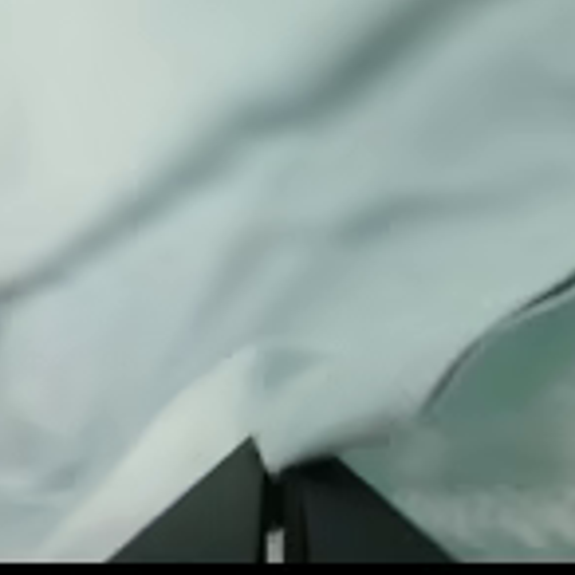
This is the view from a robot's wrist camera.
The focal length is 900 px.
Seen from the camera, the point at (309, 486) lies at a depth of 6.4 inches.
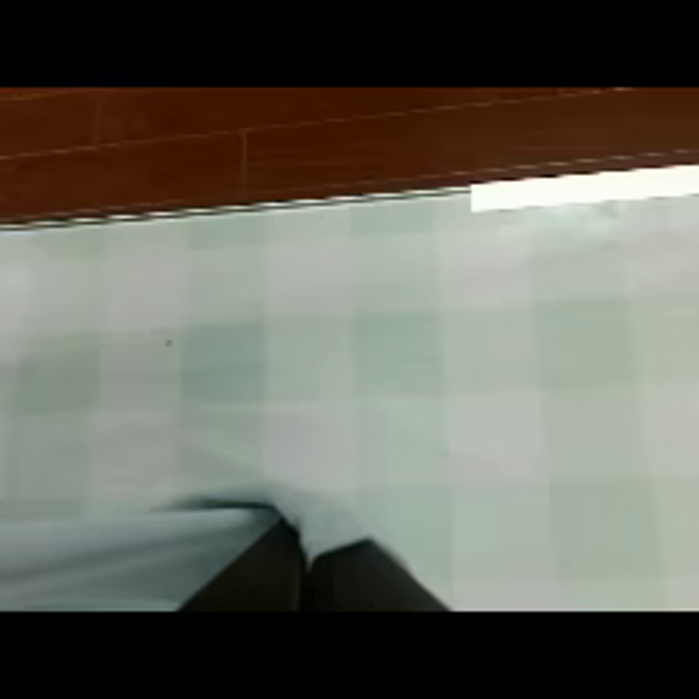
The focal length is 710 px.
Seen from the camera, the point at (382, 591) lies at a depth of 5.5 inches.
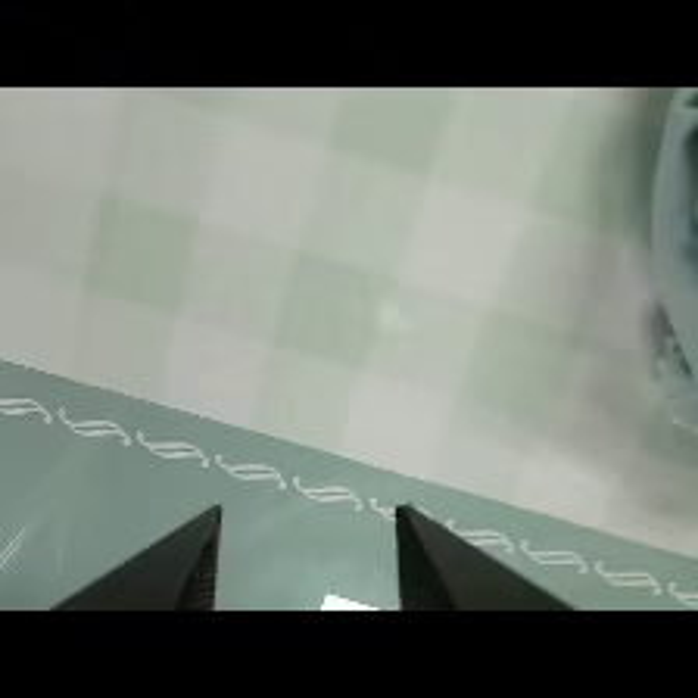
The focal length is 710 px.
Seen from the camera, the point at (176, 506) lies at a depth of 13.3 inches.
